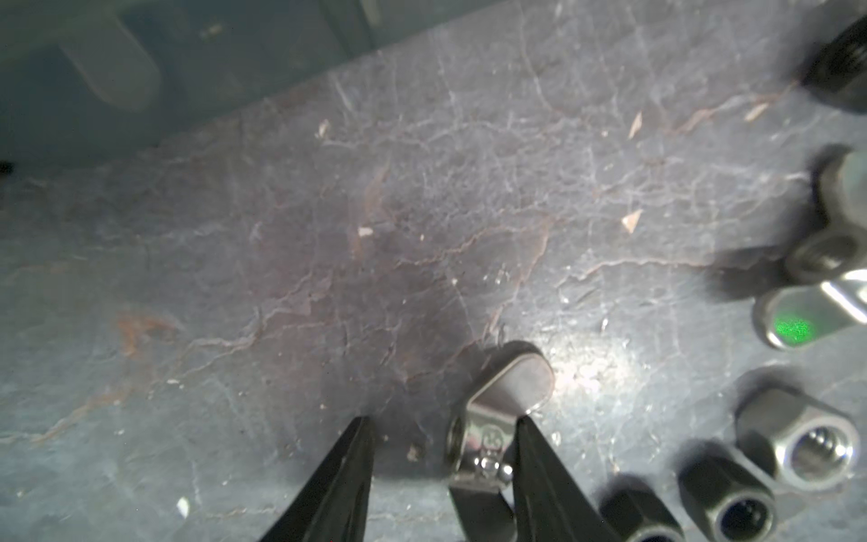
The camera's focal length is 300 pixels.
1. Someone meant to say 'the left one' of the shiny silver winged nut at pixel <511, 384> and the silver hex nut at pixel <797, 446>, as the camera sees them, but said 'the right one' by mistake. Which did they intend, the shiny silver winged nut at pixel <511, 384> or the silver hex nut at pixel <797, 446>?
the shiny silver winged nut
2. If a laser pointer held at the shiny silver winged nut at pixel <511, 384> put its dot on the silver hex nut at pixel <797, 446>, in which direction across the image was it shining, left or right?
right
